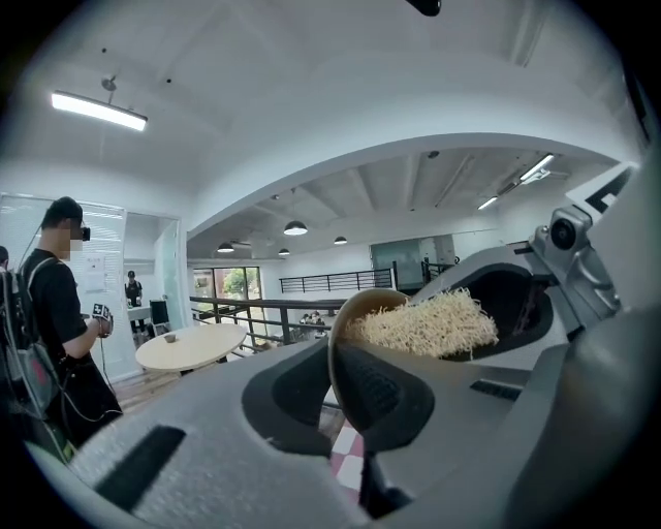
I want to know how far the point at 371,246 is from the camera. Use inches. 276.4 inches
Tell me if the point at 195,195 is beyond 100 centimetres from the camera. yes
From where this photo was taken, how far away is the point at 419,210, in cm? 606.1 centimetres
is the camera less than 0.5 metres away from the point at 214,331 no
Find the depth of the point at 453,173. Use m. 3.499 metres
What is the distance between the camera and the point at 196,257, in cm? 432.9 centimetres
